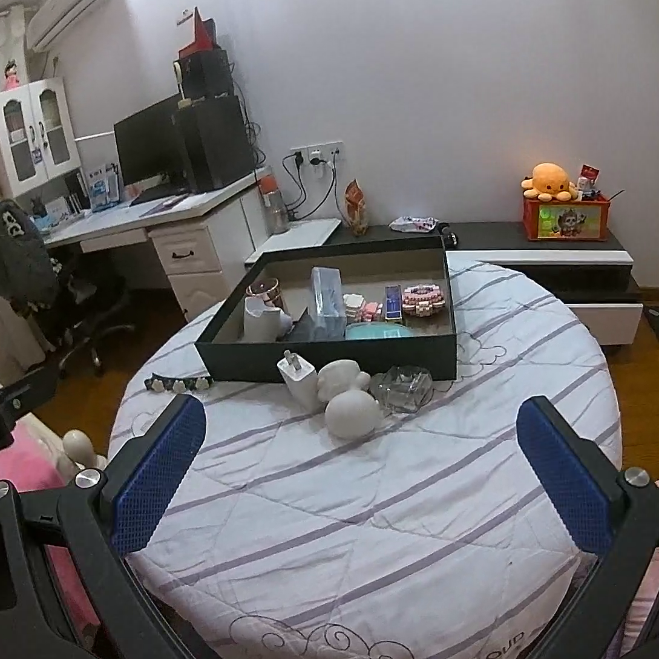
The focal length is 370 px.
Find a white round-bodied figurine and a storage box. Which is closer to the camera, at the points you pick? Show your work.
White round-bodied figurine: at (353, 413), depth ≈ 30.5 cm
Storage box: at (545, 218), depth ≈ 123.0 cm
Compare the depths: 30.5 < 123.0
Closer to the camera: white round-bodied figurine
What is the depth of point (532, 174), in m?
1.359
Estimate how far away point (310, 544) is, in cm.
22.6
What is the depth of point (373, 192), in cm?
157.8
